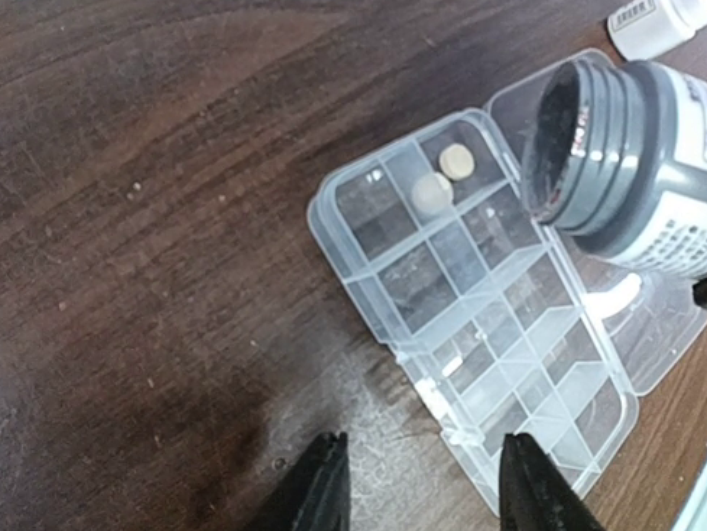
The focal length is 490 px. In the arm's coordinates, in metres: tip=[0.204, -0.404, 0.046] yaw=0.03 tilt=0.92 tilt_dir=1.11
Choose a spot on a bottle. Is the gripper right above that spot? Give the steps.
Bottle: pixel (670, 174)
Spot straight below the gripper: (357, 438)
Error right in the image: about 0.033 m
Error up in the image: about 0.055 m
Image right, in the arm's axes = (cos(yaw), sin(yaw)) = (cos(0.03), sin(0.03)) = (1.000, 0.030)
Image up, in the arm's axes = (-sin(yaw), cos(yaw)) = (-0.030, 1.000)
Move = error right * image right + error up * image up = 0.033 * (1.000, 0.030) + 0.055 * (-0.030, 1.000) = (0.031, 0.056) m
Target = tip + move = (0.204, -0.404) + (0.031, 0.056) = (0.235, -0.348) m
Distance to move = sqrt(0.031^2 + 0.056^2) = 0.064 m
Lined up (within 0.02 m)? 0.064 >= 0.02, so no
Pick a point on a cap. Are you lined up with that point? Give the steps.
Cap: pixel (694, 2)
Spot straight below the gripper: (357, 438)
Error right in the image: about 0.145 m
Error up in the image: about 0.186 m
Image right, in the arm's axes = (cos(yaw), sin(yaw)) = (cos(0.03), sin(0.03)) = (1.000, 0.030)
Image up, in the arm's axes = (-sin(yaw), cos(yaw)) = (-0.030, 1.000)
Move = error right * image right + error up * image up = 0.145 * (1.000, 0.030) + 0.186 * (-0.030, 1.000) = (0.139, 0.190) m
Target = tip + move = (0.204, -0.404) + (0.139, 0.190) = (0.343, -0.214) m
Distance to move = sqrt(0.139^2 + 0.190^2) = 0.235 m
Lined up (within 0.02 m)? 0.235 >= 0.02, so no
